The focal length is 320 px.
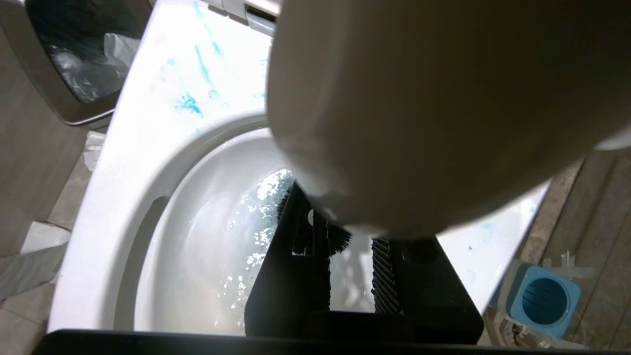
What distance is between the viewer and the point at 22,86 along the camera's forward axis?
534 millimetres

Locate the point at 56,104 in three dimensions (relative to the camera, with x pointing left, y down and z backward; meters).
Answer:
(0.335, -0.091, -0.415)

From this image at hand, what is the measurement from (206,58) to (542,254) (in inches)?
29.56

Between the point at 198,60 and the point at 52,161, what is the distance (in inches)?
22.57

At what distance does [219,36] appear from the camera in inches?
11.64

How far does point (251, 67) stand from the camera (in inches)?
11.66

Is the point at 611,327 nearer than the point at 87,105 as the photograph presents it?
No

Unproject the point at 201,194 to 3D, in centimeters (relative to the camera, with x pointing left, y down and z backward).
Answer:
(13.7, 2.3, -38.6)

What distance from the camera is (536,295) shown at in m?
0.560

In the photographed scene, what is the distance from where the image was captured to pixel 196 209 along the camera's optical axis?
39.3cm

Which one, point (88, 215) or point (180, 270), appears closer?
point (88, 215)

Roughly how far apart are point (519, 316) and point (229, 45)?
0.625 meters

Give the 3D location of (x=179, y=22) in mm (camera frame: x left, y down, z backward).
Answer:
(125, -140, -295)

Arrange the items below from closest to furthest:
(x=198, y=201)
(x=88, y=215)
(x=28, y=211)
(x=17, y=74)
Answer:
(x=88, y=215) < (x=198, y=201) < (x=17, y=74) < (x=28, y=211)

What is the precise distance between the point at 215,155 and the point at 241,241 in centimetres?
14.6

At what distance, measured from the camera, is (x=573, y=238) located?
2.263 feet

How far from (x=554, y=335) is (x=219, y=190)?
0.617 m

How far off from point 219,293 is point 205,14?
33.9 cm

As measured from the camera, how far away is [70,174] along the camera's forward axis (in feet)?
2.364

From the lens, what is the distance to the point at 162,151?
0.293 metres

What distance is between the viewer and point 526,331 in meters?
0.629

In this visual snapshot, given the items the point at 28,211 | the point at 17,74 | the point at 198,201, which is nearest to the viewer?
the point at 198,201

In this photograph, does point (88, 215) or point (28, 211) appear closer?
point (88, 215)
